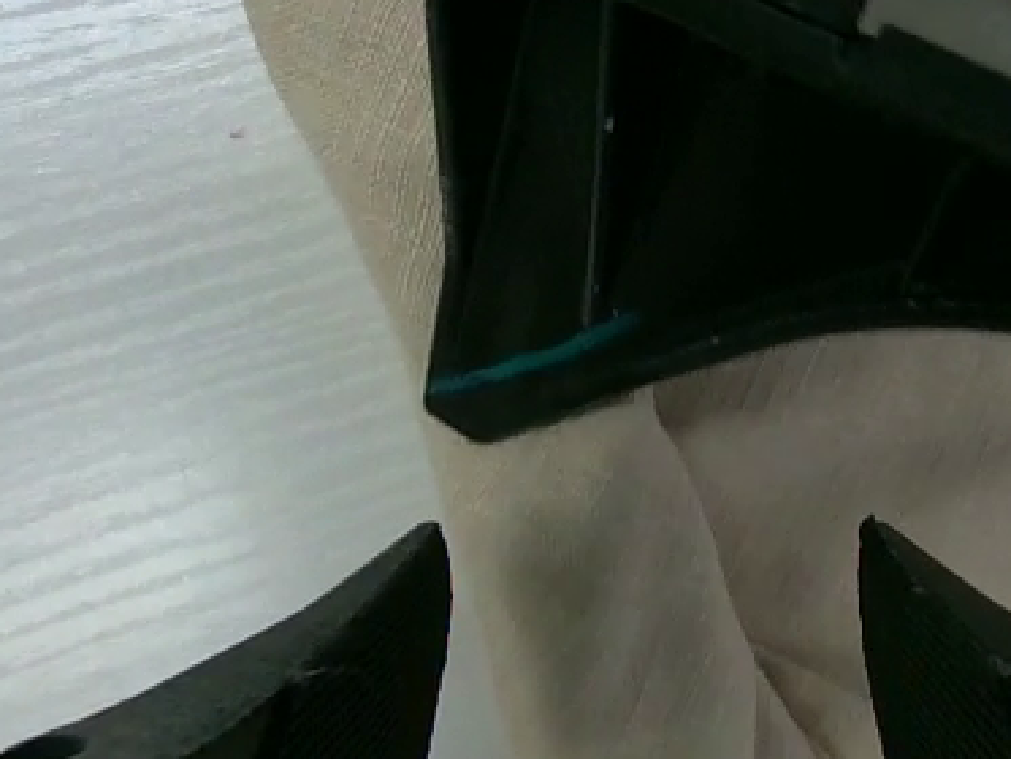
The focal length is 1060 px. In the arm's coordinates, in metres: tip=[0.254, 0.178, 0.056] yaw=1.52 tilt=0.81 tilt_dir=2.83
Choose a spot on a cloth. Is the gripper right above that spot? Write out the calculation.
Cloth: at (651, 554)
Going straight down, the gripper lands at: (613, 513)
Offset right in the image ~ 0.007 m
Offset up in the image ~ -0.009 m
Image right, in the arm's axes = (cos(yaw), sin(yaw)) = (cos(1.52), sin(1.52)) = (0.051, 0.999)
Image up, in the arm's axes = (-sin(yaw), cos(yaw)) = (-0.999, 0.051)
Move = offset right * image right + offset up * image up = 0.007 * (0.051, 0.999) + (-0.009) * (-0.999, 0.051) = (0.009, 0.007) m
Goal = tip + move = (0.254, 0.178) + (0.009, 0.007) = (0.263, 0.185) m
Distance to move = sqrt(0.009**2 + 0.007**2) = 0.011 m
Lined up (within 0.02 m)? 0.011 < 0.02, so yes
